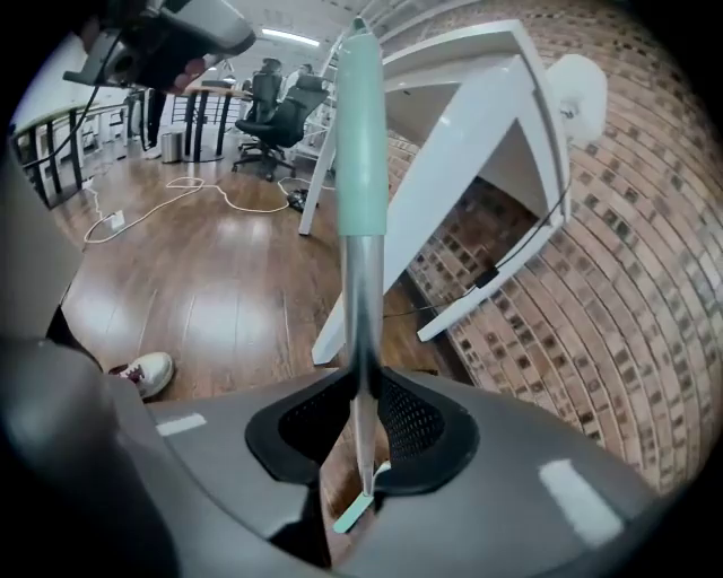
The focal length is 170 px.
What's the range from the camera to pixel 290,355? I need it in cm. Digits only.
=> 50
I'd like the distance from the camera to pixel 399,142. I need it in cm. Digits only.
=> 104
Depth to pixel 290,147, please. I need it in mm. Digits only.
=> 1380
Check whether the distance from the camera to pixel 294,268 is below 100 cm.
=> yes
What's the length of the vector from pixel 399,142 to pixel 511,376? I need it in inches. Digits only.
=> 61
